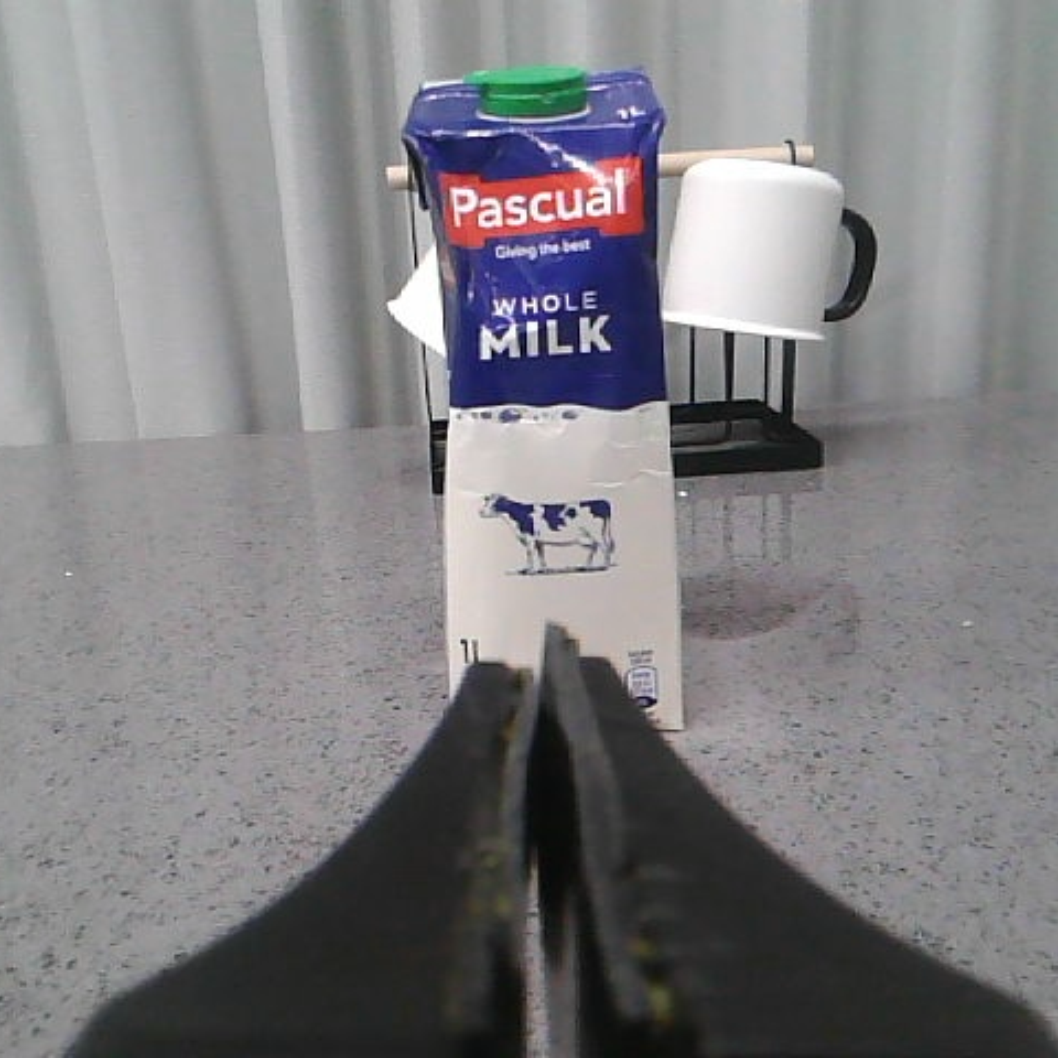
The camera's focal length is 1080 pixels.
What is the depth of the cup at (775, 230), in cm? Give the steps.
True size ≈ 8.6 cm
Edge pixels: (761, 333), (785, 165)
Apparent size = sqrt((785 - 761)^2 + (333 - 165)^2) = 170 px
Depth = focal length * true size / apparent size = 1080 * 8.6 / 170 = 54.6 cm
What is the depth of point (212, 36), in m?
0.723
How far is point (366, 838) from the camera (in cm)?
7.4
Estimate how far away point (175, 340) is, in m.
0.772
